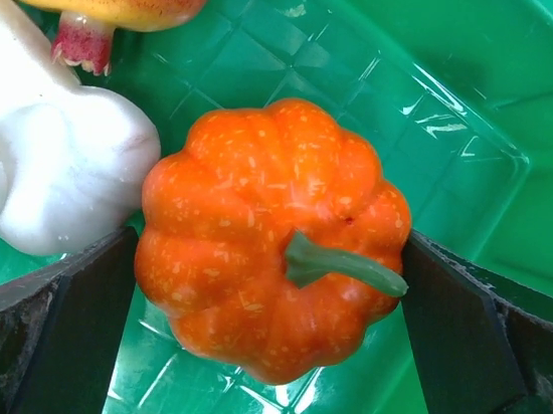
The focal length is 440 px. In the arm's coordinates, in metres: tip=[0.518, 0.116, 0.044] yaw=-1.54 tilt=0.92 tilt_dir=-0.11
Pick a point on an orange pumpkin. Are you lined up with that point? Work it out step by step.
Orange pumpkin: at (278, 213)
Where the gripper would land if lowered straight down: (265, 235)
Offset right in the image ≈ -0.003 m
Offset up in the image ≈ 0.009 m
Image right, in the arm's axes = (cos(yaw), sin(yaw)) = (cos(-1.54), sin(-1.54)) = (0.031, -1.000)
Image up, in the arm's axes = (-sin(yaw), cos(yaw)) = (1.000, 0.031)
Move = offset right × image right + offset up × image up = -0.003 × (0.031, -1.000) + 0.009 × (1.000, 0.031) = (0.009, 0.003) m
Target = tip + move = (0.518, 0.116) + (0.009, 0.003) = (0.527, 0.119) m
Length of the move = √(0.009² + 0.003²) = 0.009 m
Lined up (within 0.02 m)? 0.009 < 0.02, so yes
